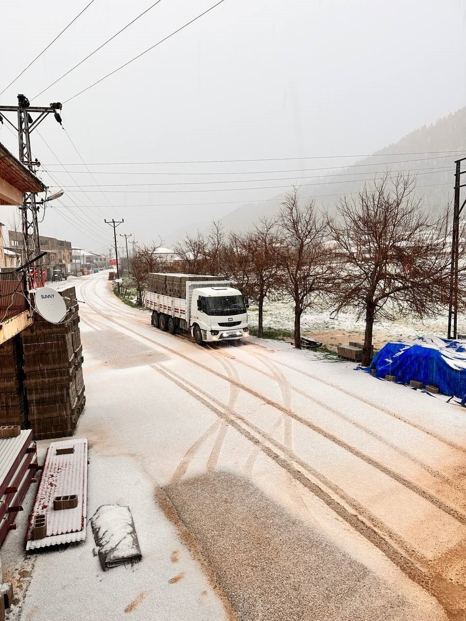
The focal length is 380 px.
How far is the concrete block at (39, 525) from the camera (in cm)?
574.6
